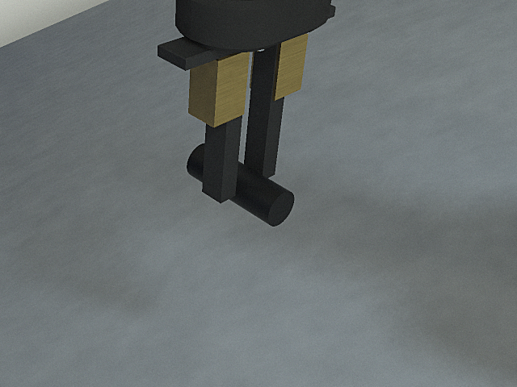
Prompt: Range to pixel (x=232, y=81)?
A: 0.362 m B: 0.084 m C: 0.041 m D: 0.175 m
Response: A

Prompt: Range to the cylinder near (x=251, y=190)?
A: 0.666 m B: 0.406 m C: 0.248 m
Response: B

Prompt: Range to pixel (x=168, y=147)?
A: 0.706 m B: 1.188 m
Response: B

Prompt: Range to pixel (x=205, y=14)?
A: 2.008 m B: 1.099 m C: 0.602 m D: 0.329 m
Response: D

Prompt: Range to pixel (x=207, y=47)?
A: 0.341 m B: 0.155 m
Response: A

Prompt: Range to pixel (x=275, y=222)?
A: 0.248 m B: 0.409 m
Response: B

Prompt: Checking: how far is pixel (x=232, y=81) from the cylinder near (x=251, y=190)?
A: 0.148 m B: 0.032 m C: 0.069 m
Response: C

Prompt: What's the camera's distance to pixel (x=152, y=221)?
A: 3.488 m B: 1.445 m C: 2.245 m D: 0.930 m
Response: D

